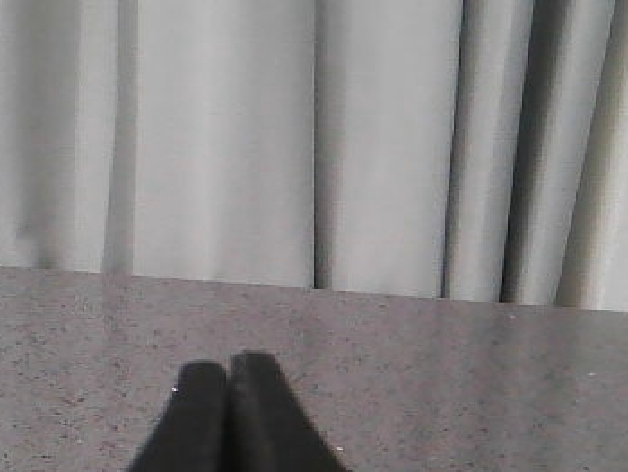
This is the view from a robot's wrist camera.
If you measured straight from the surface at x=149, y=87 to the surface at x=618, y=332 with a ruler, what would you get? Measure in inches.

17.2 in

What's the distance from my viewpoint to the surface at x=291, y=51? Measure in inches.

27.8 in

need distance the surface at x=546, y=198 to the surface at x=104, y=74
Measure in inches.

15.2 in

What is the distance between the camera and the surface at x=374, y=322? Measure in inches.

28.3 in

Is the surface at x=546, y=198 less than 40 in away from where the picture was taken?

yes

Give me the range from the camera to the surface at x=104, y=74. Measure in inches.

28.7 in

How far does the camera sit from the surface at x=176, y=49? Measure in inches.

28.6 in

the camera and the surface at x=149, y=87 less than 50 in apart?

yes

